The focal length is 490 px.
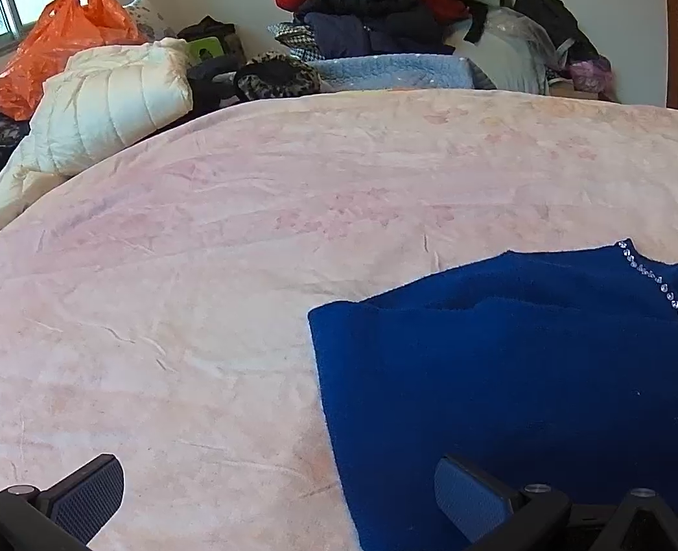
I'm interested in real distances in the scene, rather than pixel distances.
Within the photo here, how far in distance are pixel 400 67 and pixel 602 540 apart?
97.2 centimetres

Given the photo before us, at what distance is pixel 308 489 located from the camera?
19.6cm

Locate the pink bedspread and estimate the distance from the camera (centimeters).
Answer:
(220, 301), 31.8 centimeters

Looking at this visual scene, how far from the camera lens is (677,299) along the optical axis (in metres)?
0.249

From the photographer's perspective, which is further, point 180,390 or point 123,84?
point 123,84

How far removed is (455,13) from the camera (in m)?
1.683

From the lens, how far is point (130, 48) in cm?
80.5

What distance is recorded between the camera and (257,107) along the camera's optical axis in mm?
710

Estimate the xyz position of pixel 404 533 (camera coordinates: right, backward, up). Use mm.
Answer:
(26, -159, -93)

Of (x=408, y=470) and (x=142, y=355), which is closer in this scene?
(x=408, y=470)

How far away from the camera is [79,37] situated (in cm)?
88.2

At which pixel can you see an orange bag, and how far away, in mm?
(58, 52), 835 mm

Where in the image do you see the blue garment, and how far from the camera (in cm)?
[578,378], 20.2 cm

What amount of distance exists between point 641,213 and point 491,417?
0.271m

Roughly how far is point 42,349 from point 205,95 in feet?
2.080

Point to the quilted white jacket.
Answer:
(111, 98)

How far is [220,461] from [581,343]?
0.185m

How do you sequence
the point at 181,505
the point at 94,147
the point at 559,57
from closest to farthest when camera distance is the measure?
the point at 181,505 < the point at 94,147 < the point at 559,57

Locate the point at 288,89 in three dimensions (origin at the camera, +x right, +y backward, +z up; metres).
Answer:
(-0.079, -0.789, 0.321)

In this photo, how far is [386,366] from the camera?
22.4 cm

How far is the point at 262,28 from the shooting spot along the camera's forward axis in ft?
8.252
